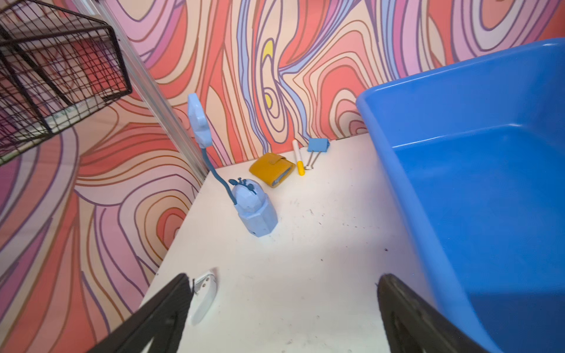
**Question:** What left-right shift would put the TCP in line with the blue desk lamp at pixel x=250, y=199? Tell me briefly.
**Answer:** My estimate is 2.1 inches to the left.

**Question:** what's the forward distance to the blue desk lamp at pixel x=250, y=199 from the fingertips along the gripper's axis
Tell me briefly.
**Answer:** 8.0 inches or so.

